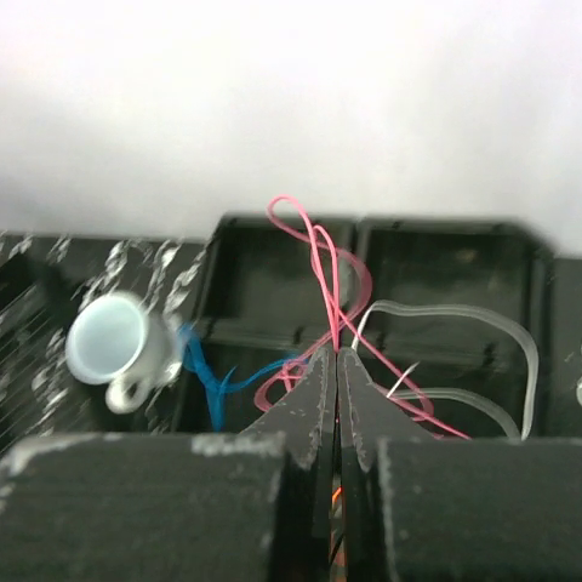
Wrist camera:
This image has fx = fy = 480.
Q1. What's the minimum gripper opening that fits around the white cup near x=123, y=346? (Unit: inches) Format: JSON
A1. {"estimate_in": 4.4}

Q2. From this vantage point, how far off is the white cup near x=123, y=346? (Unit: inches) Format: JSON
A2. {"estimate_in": 18.4}

